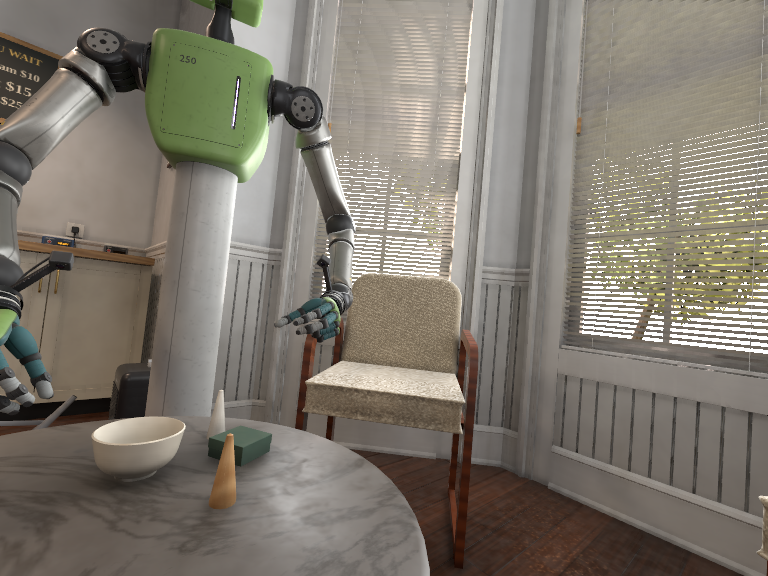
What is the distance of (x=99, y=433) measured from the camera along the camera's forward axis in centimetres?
48.9

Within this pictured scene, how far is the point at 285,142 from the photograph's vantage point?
1.886m

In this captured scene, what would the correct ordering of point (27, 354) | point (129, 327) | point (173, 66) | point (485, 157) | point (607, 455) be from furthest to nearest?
1. point (129, 327)
2. point (485, 157)
3. point (607, 455)
4. point (173, 66)
5. point (27, 354)

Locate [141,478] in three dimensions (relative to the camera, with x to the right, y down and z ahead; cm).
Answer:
(-33.1, 26.0, 48.4)

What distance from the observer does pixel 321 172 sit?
102.6cm

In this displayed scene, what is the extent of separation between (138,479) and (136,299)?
181.5cm

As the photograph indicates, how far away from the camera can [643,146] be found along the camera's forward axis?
1.423 metres

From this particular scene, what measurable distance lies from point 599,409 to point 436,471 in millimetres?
733

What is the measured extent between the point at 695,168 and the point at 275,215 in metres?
1.804

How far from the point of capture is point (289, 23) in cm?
190.5

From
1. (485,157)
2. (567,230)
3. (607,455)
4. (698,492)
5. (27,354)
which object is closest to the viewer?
(27,354)

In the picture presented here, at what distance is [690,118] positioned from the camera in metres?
1.318

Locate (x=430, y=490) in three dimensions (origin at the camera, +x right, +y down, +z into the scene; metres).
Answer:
(0.186, 0.809, 1.415)

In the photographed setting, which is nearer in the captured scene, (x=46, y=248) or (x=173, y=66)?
(x=173, y=66)

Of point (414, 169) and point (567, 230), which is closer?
point (567, 230)

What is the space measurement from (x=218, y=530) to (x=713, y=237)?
164.4 centimetres

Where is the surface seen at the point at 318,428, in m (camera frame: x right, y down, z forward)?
(-0.327, 0.702, 1.770)

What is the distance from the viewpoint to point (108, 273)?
73.85 inches

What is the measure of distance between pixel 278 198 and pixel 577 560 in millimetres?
1907

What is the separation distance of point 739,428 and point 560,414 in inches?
22.02

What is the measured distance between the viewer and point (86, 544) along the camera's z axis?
0.357 meters

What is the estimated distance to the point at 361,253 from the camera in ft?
6.017
